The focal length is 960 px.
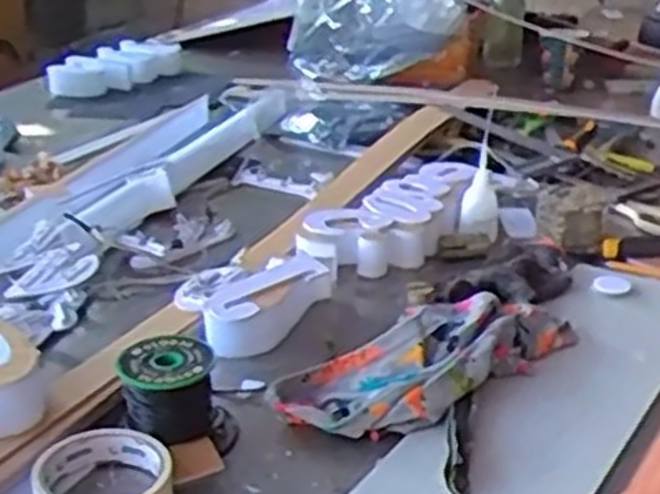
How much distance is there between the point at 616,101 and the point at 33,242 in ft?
3.385

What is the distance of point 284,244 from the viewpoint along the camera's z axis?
0.989 metres

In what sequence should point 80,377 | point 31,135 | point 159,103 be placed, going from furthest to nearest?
point 159,103 > point 31,135 > point 80,377

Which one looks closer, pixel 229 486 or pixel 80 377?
pixel 229 486

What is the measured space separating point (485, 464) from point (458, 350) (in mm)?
112

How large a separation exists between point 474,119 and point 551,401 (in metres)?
0.714

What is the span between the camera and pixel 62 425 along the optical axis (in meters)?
0.699

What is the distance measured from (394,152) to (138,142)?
0.347 metres

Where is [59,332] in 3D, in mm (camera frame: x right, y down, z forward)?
(-231, 73, 822)

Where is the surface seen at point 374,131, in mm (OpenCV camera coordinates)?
(62, -164, 1366)

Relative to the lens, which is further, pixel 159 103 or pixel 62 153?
pixel 159 103

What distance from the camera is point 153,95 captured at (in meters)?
1.581

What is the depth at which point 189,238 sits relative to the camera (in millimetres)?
1038

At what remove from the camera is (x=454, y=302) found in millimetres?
863

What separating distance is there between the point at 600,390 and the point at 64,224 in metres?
0.533

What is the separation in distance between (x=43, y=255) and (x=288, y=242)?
24.2 centimetres

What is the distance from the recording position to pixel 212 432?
701 millimetres

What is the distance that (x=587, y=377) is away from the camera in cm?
78.9

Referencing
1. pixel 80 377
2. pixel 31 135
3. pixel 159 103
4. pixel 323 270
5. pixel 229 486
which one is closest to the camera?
pixel 229 486

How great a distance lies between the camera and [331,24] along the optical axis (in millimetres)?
1636

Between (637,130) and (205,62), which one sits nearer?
(637,130)

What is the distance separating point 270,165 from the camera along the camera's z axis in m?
1.271

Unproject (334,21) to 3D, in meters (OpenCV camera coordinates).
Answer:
(0.007, -0.377, 1.615)
